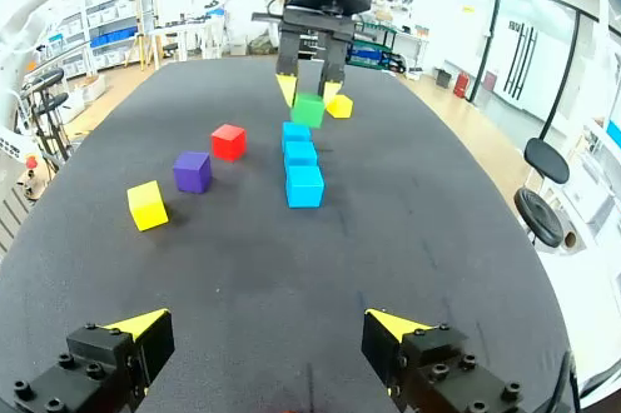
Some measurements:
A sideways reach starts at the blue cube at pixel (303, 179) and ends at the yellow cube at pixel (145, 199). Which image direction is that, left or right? left
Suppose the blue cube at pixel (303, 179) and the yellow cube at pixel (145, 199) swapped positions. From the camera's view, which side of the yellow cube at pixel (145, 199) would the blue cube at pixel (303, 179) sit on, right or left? left
